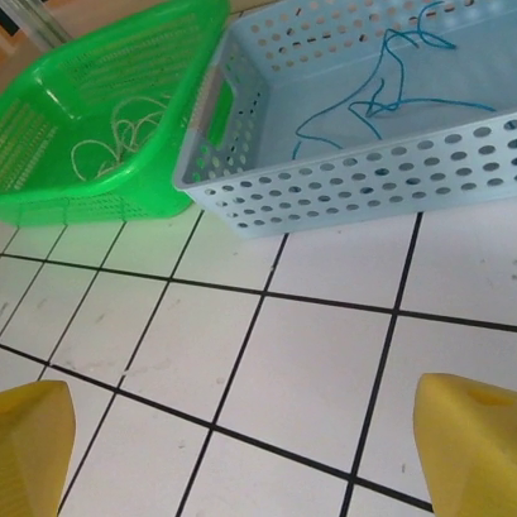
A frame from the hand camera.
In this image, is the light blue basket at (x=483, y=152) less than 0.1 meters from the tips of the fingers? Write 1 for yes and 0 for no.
0

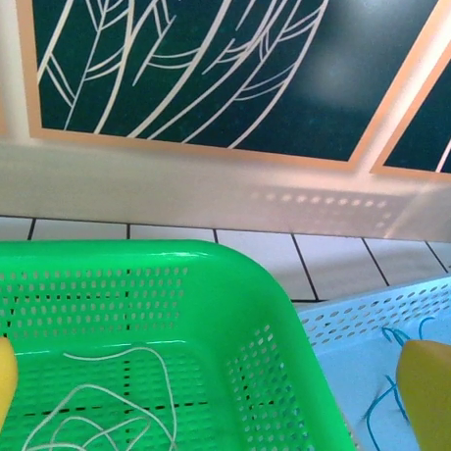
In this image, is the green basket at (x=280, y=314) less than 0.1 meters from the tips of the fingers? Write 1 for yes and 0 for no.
0

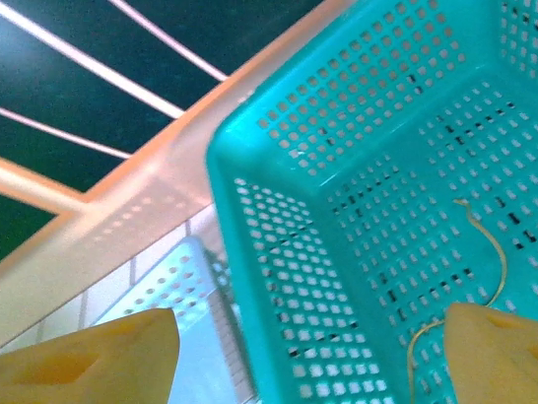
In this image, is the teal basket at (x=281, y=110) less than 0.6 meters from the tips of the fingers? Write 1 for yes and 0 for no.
1

